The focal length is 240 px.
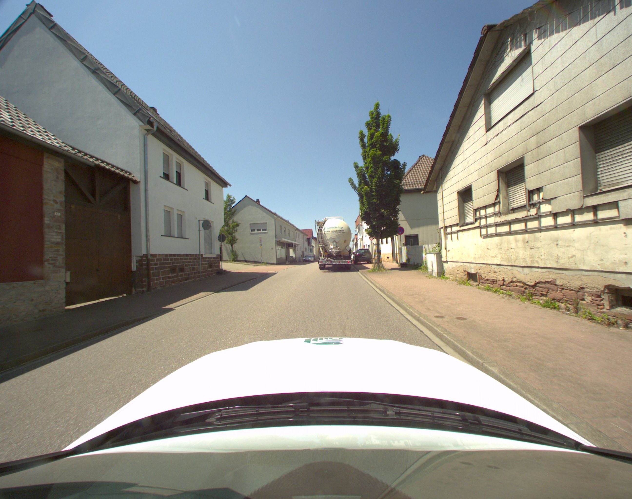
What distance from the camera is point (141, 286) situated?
32.1ft

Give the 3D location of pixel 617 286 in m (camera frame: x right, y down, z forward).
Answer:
(4.70, 0.60, 3.74)

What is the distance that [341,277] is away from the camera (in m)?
12.9

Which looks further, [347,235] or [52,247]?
[347,235]

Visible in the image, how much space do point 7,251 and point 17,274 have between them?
1.87ft

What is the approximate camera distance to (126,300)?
839 centimetres

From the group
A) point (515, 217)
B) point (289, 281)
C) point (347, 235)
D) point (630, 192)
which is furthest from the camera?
point (347, 235)

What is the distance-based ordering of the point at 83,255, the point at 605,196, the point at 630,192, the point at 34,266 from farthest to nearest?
the point at 83,255
the point at 34,266
the point at 605,196
the point at 630,192

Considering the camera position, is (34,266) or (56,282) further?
(56,282)

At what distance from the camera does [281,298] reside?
756cm

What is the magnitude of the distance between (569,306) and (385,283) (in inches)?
209

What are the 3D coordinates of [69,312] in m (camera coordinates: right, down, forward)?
(-7.09, 1.81, 6.69)

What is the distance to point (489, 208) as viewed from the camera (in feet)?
22.0

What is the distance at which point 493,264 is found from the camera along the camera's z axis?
263 inches

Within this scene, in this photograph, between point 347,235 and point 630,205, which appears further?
point 347,235

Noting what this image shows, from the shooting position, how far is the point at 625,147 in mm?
3651

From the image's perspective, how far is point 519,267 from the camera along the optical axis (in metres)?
5.69

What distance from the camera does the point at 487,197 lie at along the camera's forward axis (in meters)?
6.68

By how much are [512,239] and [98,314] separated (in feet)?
35.9

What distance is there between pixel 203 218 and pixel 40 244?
9372 millimetres

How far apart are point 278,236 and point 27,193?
2761cm

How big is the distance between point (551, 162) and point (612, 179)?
986 millimetres

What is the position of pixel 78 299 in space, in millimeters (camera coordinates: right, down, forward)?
(-7660, 1610, 7495)
